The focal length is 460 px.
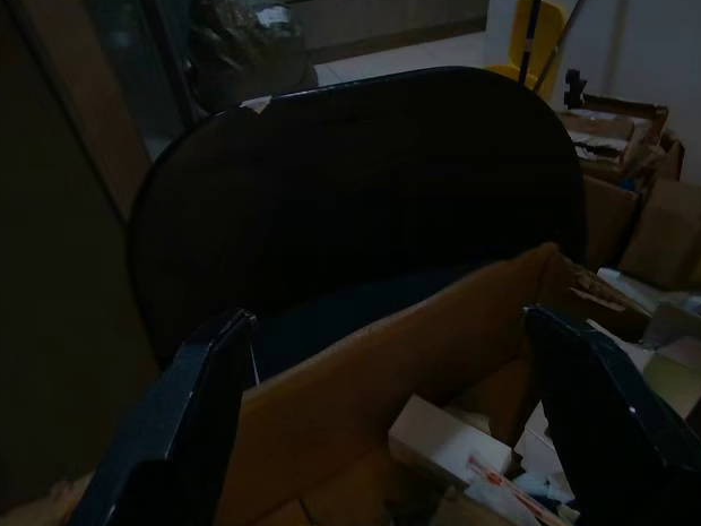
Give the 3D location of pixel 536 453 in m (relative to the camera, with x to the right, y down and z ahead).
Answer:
(0.160, 0.164, 0.397)

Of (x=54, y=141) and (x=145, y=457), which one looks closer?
(x=145, y=457)

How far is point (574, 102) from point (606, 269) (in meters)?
0.401

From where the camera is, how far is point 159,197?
33.5 centimetres

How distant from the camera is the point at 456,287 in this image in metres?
0.379

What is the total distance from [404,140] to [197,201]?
166 millimetres

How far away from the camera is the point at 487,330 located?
434mm

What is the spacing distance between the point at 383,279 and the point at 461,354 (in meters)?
0.109

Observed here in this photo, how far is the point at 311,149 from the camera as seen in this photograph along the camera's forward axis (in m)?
0.355

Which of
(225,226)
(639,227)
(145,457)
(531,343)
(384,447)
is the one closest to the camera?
(145,457)

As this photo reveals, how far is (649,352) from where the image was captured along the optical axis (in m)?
0.347

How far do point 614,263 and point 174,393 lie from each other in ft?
3.626

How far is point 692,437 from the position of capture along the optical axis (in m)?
0.070

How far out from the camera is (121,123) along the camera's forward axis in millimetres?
493

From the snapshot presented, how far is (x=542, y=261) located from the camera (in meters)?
0.416

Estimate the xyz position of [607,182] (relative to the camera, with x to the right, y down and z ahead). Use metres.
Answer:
(0.536, -0.167, 0.958)

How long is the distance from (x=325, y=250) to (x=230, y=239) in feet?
0.245

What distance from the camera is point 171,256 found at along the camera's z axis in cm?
34.4

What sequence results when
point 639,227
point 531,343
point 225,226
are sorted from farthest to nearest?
point 639,227 → point 225,226 → point 531,343

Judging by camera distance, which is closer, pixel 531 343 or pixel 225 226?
pixel 531 343

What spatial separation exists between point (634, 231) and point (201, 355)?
1.062 metres

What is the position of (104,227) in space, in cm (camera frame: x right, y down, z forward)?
(-29.3, -4.2, 55.6)
